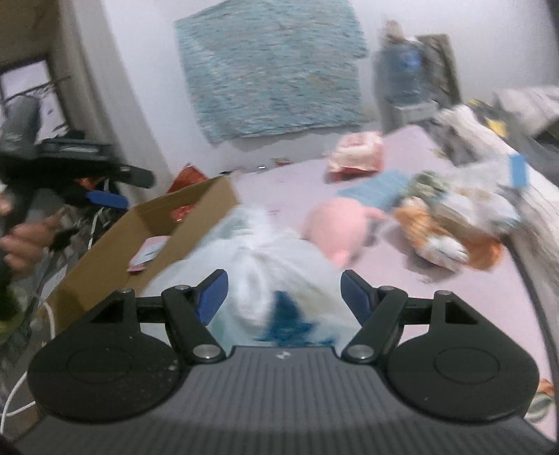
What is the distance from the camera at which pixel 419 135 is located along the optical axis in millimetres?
657

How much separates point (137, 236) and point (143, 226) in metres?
0.032

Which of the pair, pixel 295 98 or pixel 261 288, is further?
pixel 295 98

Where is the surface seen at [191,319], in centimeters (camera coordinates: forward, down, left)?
(7.1, 3.1, 2.8)

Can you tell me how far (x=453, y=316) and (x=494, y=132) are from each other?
0.528 metres

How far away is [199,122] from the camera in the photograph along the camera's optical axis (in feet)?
6.749

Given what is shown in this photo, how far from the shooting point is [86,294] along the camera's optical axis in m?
0.435

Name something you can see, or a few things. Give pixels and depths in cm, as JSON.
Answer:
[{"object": "white plastic bag", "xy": [265, 266], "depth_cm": 26.8}]

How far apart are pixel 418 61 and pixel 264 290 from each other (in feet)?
5.347

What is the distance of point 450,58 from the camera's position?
1.209 m

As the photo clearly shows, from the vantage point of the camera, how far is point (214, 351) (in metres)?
0.058

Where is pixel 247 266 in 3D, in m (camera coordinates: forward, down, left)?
(0.259, 0.051, 0.037)

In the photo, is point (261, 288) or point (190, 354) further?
point (261, 288)

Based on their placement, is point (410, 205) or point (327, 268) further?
point (410, 205)

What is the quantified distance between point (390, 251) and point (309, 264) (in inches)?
5.76

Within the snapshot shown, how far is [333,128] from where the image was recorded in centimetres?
186.5

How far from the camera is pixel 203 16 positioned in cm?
159.8

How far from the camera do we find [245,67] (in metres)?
1.758
